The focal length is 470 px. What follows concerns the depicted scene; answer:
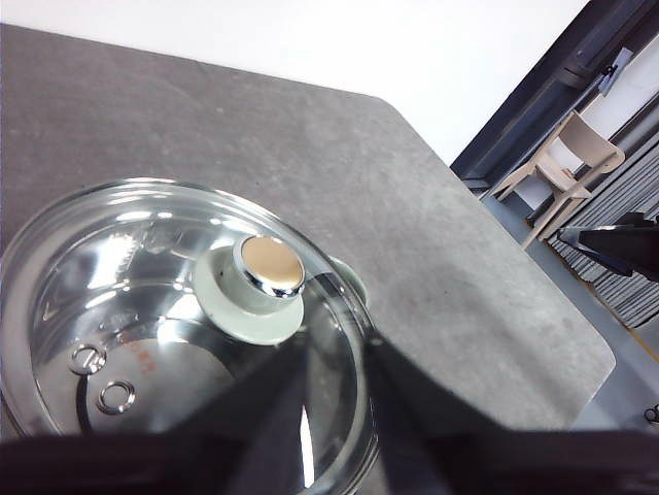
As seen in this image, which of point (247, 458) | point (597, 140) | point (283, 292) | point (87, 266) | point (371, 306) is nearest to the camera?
point (247, 458)

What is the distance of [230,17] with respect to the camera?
29.74 inches

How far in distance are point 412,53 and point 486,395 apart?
0.823m

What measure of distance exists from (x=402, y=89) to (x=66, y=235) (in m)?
1.049

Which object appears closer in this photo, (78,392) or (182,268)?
(78,392)

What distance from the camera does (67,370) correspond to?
26.8 cm

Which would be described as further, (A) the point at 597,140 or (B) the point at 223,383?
(A) the point at 597,140

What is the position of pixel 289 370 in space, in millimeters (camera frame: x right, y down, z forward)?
(-10, 27, 104)

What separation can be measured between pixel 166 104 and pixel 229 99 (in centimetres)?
12.6

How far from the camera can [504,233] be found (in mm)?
994

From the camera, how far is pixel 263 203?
2.048 feet

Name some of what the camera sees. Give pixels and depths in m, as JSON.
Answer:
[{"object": "lid", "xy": [155, 310], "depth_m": 0.320}, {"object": "chair", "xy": [589, 140], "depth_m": 2.808}]

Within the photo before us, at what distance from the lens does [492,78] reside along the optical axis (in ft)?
4.744

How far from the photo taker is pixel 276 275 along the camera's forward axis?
0.258m

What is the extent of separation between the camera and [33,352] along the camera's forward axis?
23.7cm

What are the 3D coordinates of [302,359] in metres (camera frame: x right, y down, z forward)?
(-0.009, 0.028, 0.118)

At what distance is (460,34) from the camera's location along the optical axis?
1.166 metres

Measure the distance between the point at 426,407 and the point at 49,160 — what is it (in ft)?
1.689
